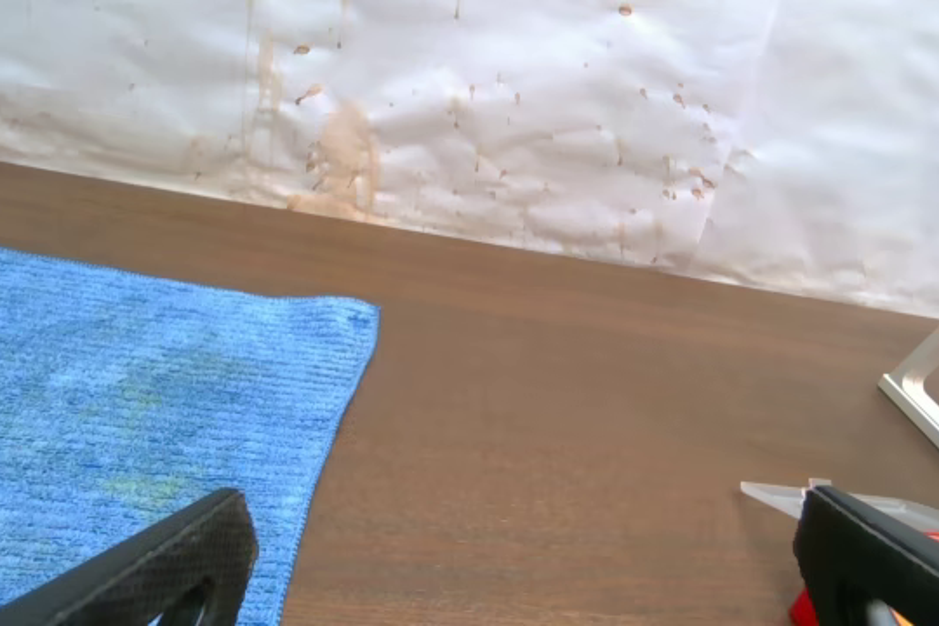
gripper lateral delta to the cloth at (162, 388): left 220 mm
the cloth at (162, 388) observed depth: 332 mm
